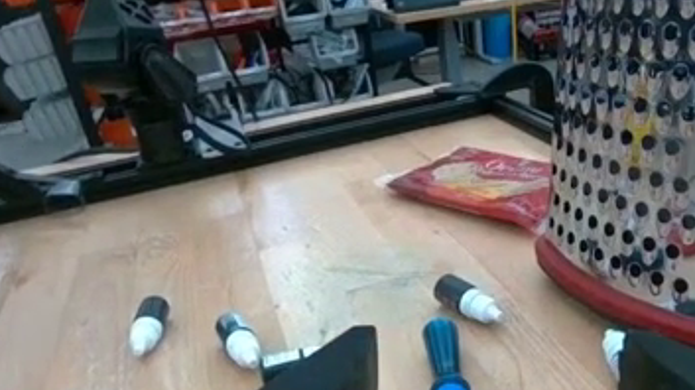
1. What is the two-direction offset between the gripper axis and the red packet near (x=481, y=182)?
2.8 cm to the right, then 8.8 cm down
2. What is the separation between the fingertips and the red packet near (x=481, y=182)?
43.5 cm
